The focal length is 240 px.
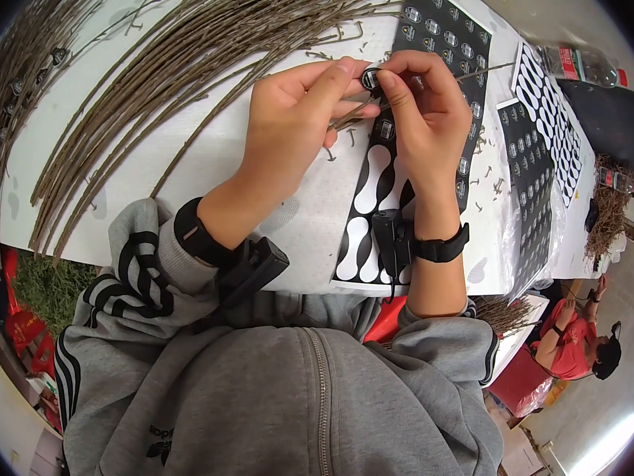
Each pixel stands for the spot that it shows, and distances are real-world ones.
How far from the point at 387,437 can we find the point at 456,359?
0.117m

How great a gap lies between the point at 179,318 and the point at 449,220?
25.3 centimetres

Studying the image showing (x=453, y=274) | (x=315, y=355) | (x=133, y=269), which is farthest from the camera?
(x=453, y=274)

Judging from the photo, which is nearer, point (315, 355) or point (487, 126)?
point (315, 355)

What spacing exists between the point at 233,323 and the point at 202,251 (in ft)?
0.533

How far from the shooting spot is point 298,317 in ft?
1.055

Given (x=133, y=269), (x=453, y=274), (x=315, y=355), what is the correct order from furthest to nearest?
(x=453, y=274), (x=315, y=355), (x=133, y=269)

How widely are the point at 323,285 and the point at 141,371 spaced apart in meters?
0.216

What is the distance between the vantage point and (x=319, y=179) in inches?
9.16

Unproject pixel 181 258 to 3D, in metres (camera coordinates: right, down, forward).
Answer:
(-0.105, 0.015, 0.168)

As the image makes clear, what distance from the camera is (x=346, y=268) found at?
0.900 feet

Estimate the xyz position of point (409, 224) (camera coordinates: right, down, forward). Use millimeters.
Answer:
(97, -14, 243)

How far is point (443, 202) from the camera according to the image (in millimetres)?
189

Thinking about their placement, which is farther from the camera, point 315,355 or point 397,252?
point 397,252

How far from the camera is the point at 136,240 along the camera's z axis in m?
0.158

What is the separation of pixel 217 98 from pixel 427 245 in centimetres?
24.4

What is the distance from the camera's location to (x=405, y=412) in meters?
0.156

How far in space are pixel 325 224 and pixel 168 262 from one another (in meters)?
0.159

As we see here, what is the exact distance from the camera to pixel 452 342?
0.744ft

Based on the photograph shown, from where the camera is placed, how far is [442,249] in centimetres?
21.2

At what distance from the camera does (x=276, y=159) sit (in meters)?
0.148

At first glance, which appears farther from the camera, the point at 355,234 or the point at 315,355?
the point at 355,234

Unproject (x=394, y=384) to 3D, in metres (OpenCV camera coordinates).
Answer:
(0.069, 0.127, 0.177)
